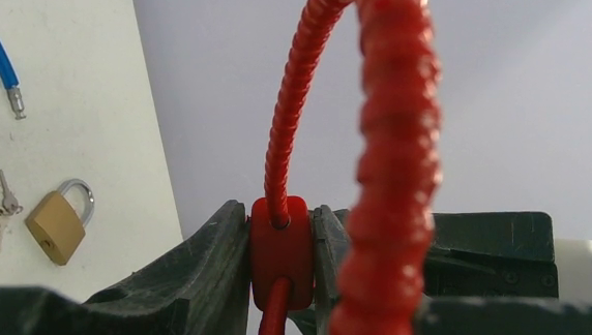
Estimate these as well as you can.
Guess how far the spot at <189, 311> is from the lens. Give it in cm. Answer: Roughly 7 cm
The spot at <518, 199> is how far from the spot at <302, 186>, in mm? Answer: Roughly 393 mm
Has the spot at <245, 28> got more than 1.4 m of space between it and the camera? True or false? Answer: False
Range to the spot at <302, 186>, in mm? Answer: Roughly 817 mm
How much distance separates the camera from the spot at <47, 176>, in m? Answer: Roughly 0.50 m
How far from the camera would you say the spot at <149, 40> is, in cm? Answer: Roughly 82 cm
